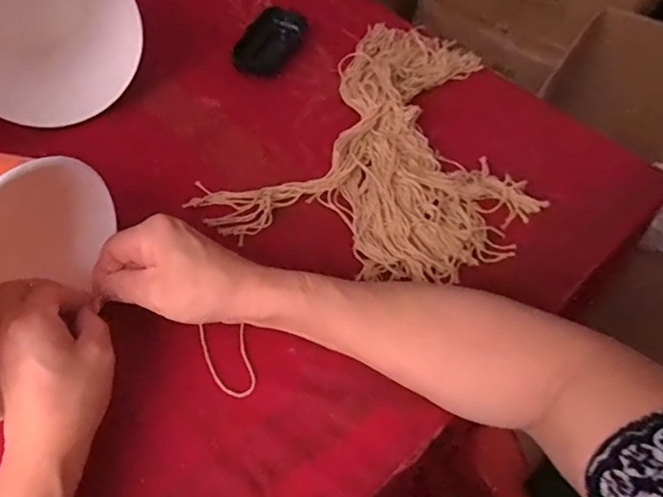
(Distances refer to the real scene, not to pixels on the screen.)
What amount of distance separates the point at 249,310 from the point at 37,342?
0.131m

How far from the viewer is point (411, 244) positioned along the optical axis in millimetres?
447

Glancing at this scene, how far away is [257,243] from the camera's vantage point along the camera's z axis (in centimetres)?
43.8

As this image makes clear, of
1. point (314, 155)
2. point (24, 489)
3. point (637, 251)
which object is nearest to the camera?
point (24, 489)

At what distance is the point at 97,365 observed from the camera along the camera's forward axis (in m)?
0.293

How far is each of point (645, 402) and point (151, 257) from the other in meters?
0.306

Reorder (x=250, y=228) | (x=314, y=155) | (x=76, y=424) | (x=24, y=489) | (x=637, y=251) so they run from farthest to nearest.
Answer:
1. (x=637, y=251)
2. (x=314, y=155)
3. (x=250, y=228)
4. (x=76, y=424)
5. (x=24, y=489)

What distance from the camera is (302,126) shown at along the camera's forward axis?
544mm

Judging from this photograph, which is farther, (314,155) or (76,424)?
(314,155)

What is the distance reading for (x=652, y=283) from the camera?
27.55 inches

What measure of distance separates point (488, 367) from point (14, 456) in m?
0.286

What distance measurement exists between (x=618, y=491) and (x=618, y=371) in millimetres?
75

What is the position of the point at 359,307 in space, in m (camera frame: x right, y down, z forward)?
(0.016, 0.038, 0.345)

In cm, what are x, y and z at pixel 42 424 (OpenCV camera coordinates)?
(-16.1, 9.8, 26.4)

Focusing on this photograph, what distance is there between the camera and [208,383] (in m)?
0.356

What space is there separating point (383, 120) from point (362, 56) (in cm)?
10.9

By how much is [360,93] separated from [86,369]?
1.233 ft

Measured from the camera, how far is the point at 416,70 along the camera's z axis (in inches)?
23.09

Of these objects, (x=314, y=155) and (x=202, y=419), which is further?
(x=314, y=155)

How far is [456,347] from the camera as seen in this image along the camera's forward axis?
1.140 ft

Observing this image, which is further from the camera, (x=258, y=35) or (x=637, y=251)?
(x=637, y=251)

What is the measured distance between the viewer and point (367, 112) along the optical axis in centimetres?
52.5

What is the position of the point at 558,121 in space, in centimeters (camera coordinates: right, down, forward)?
(23.4, -13.4, 59.9)
